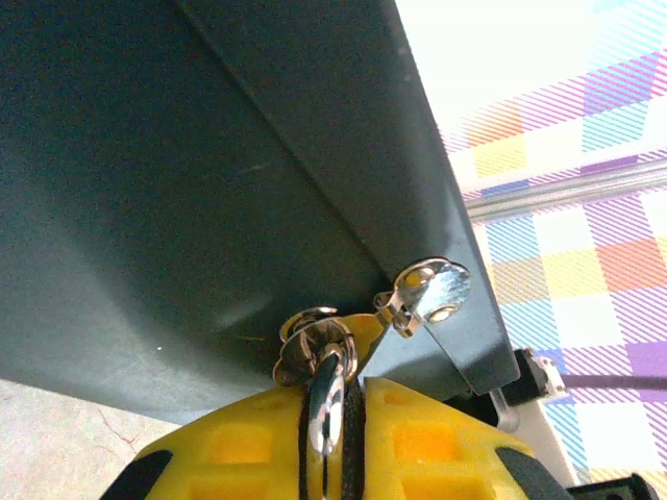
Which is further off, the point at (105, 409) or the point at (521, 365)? the point at (521, 365)
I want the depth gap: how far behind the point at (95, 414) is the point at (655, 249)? ~0.565 m
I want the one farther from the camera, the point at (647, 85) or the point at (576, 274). the point at (576, 274)
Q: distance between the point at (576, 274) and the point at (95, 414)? ~0.790 m
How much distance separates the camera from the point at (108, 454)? ~0.121 m
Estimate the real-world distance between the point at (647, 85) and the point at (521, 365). ~0.609 m
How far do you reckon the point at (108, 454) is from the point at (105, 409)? ~0.013 m
